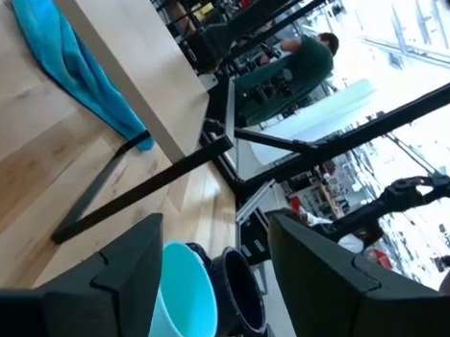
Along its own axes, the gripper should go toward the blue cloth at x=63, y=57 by 7.2 inches to the left and 2.5 inches up.
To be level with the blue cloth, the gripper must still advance 13.4 inches.
